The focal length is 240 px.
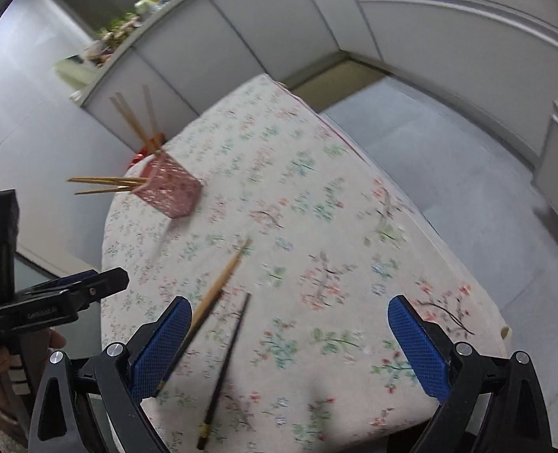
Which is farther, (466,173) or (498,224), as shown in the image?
(466,173)

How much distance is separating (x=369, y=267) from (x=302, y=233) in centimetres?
8.3

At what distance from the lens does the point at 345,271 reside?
0.676 feet

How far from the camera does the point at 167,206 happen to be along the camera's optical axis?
15.72 inches

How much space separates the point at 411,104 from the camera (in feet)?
2.249

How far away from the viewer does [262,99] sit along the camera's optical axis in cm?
49.1

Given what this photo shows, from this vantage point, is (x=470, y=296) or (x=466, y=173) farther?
(x=466, y=173)

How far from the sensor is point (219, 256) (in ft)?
1.015

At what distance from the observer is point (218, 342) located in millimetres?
241

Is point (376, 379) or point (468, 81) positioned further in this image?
point (468, 81)

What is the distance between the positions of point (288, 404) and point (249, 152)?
1.205ft

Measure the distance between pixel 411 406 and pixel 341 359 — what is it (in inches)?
2.78

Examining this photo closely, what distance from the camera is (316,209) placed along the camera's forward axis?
0.851 ft

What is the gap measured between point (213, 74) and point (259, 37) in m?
0.287

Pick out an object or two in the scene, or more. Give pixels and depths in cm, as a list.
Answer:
- grey floor [468, 180]: 47.0 cm
- pink perforated holder [173, 193]: 38.3 cm
- black chopstick [224, 368]: 22.0 cm

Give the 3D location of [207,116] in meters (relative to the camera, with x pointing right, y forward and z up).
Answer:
(-0.206, 0.622, 0.315)

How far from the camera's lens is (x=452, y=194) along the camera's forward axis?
0.482 metres

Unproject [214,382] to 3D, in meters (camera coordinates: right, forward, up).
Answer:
(-0.073, 0.216, -0.168)
